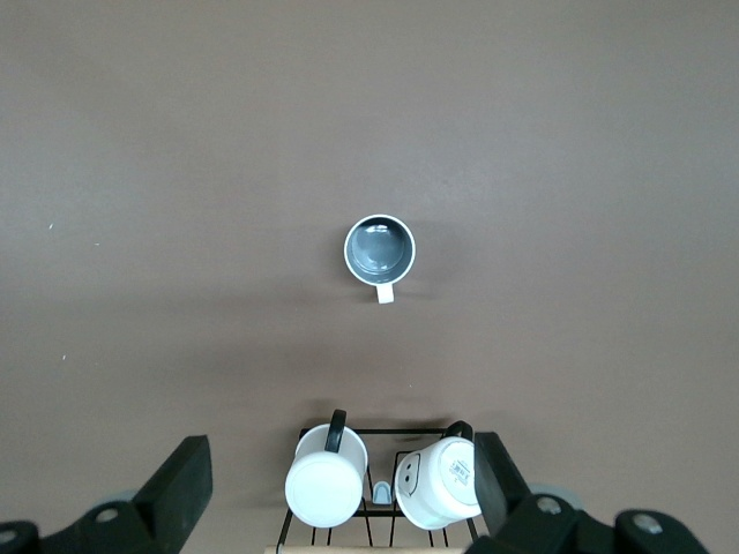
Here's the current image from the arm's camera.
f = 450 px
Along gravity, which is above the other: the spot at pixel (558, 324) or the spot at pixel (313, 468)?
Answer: the spot at pixel (313, 468)
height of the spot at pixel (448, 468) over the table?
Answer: approximately 15.4 cm
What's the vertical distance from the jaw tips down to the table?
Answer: approximately 45.3 cm
